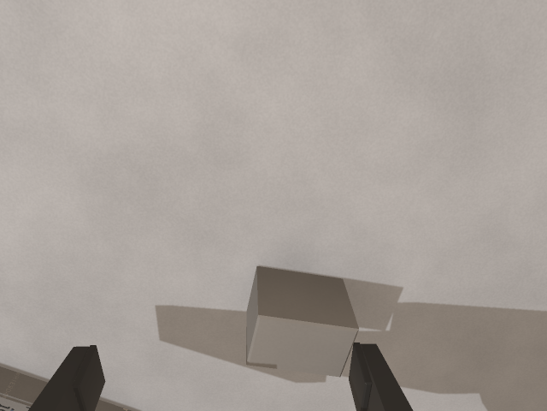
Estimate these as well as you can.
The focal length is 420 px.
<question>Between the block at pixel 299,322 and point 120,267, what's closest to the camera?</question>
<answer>block at pixel 299,322</answer>
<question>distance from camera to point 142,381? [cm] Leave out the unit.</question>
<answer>18.3</answer>
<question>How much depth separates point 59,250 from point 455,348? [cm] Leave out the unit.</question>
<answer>3.1</answer>
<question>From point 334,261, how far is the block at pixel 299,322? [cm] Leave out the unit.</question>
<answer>3.2</answer>
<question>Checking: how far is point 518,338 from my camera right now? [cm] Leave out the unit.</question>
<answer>18.1</answer>
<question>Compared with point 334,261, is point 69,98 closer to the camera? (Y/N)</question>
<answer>Y</answer>
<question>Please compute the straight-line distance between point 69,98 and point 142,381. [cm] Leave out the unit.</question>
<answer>12.4</answer>
